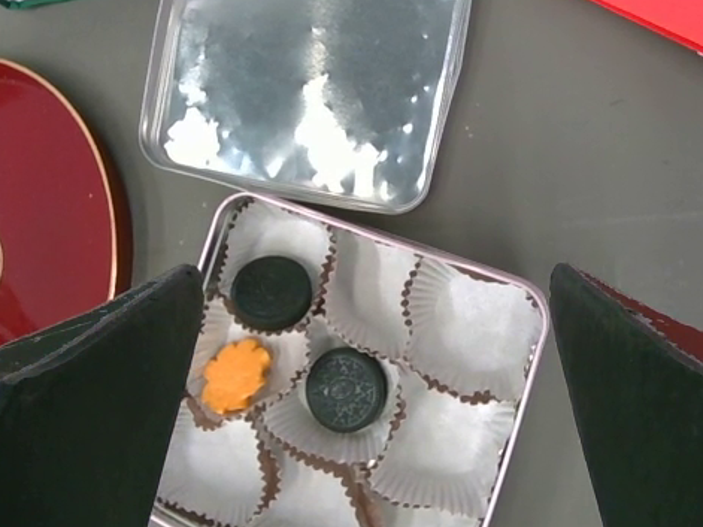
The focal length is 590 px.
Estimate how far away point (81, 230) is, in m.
0.397
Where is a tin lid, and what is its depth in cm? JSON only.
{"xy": [315, 14], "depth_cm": 35.4}
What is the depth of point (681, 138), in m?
0.311
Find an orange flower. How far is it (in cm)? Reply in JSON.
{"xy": [235, 375], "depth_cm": 33.1}
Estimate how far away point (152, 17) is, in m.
0.408
